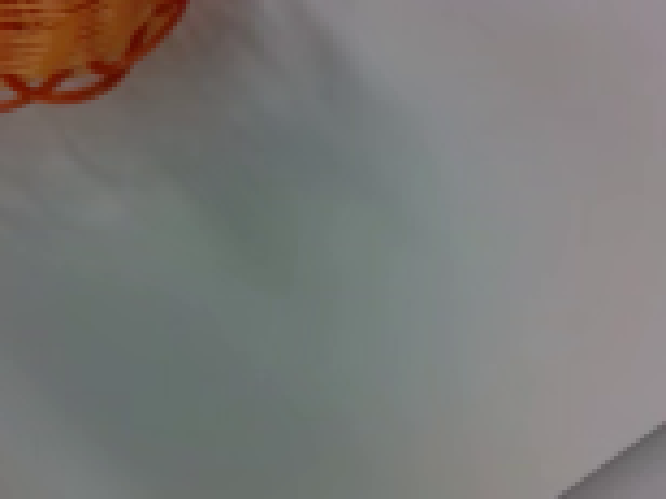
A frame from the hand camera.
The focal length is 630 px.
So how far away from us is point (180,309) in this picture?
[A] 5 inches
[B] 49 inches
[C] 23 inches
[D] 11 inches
D
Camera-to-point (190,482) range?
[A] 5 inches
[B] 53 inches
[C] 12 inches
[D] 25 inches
C
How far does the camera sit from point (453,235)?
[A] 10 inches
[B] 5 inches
A
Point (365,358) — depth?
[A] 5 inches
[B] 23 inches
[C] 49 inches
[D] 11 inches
D
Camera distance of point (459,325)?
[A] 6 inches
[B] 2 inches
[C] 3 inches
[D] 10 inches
D
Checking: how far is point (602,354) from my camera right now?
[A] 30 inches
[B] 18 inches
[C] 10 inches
C
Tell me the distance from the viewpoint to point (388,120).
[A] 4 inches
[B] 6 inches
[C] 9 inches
C
